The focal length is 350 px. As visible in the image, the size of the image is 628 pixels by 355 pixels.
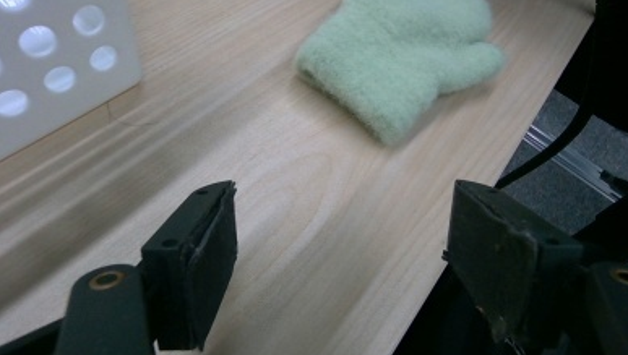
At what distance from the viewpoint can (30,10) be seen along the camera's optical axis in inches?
3.54

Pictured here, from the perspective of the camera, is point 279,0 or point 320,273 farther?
point 279,0

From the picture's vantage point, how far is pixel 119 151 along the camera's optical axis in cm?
12.7

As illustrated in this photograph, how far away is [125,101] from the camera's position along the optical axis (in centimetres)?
13.8

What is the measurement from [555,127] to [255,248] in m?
1.32

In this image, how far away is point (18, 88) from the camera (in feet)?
0.34

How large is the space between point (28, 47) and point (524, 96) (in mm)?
216

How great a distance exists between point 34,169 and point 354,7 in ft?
0.47

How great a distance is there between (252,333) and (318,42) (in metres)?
0.12

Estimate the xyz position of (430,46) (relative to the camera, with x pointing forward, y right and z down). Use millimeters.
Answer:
(163, 54, -61)

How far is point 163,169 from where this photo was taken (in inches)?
5.01

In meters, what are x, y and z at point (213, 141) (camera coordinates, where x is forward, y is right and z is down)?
(0.137, -0.039, -0.014)

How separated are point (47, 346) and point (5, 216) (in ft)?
0.24

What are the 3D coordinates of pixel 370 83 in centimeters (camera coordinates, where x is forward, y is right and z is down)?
(14.5, 2.3, -3.9)

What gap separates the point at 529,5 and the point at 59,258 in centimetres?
29.8

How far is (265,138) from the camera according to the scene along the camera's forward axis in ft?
0.47

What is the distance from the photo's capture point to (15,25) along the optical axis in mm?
90

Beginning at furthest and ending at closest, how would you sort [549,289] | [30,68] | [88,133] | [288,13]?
[288,13] → [88,133] → [30,68] → [549,289]

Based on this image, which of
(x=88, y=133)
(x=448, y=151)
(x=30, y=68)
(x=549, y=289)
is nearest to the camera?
(x=549, y=289)

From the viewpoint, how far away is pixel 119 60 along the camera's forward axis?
124 mm

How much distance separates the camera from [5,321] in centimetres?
9.6

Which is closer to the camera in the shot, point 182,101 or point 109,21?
point 109,21

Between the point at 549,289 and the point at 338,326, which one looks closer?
the point at 549,289
